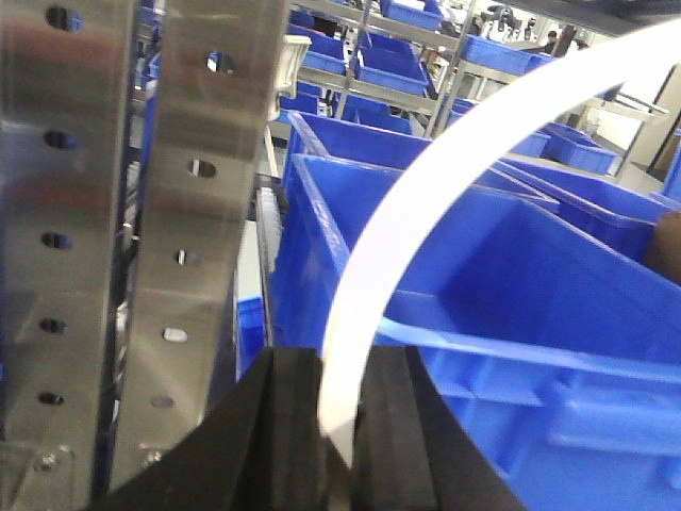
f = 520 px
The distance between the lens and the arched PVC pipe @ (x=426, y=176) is 9.9 cm.
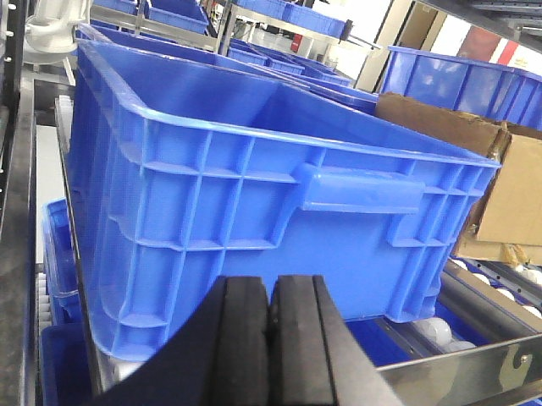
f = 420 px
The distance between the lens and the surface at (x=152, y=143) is 23.0 cm.
